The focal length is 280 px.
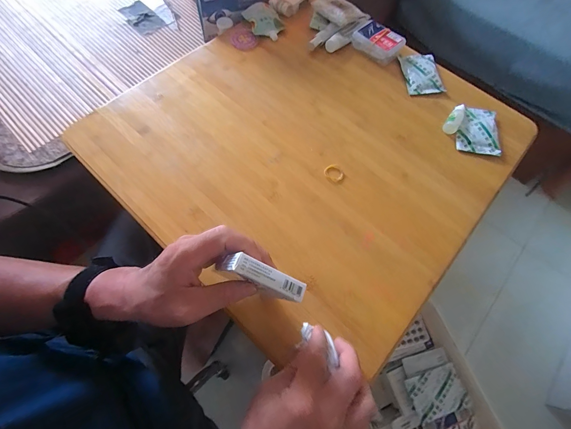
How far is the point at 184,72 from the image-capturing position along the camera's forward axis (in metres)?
0.50

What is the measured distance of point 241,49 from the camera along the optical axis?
0.53m

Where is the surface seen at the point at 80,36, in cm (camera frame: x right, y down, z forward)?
(-43.7, -37.9, 59.7)

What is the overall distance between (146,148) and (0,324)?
27.5cm

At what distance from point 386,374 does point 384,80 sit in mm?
540

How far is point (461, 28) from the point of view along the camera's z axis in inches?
35.19

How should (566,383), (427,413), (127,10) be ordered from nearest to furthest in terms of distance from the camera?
(427,413) → (127,10) → (566,383)

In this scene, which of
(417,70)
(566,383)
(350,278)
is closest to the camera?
(350,278)

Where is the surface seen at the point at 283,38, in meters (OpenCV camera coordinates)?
(-0.003, -0.348, 0.552)

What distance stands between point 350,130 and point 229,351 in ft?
2.24

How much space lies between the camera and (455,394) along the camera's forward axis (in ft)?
1.57

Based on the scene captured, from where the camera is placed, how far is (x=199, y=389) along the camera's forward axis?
61.9 centimetres

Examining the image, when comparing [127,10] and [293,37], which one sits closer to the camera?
[293,37]

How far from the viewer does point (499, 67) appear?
88.9 cm

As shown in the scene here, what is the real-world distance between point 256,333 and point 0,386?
0.22m

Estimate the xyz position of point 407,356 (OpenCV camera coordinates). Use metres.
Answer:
(0.224, 0.259, 0.511)

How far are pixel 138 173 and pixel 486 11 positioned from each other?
43.39 inches

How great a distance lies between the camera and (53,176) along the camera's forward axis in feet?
1.52

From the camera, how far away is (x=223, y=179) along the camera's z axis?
0.42 meters

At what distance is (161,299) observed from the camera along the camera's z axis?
10.18 inches

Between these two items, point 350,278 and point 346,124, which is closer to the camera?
point 350,278

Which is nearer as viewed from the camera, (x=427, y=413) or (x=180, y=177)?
(x=180, y=177)

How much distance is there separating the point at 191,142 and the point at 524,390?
1.16m
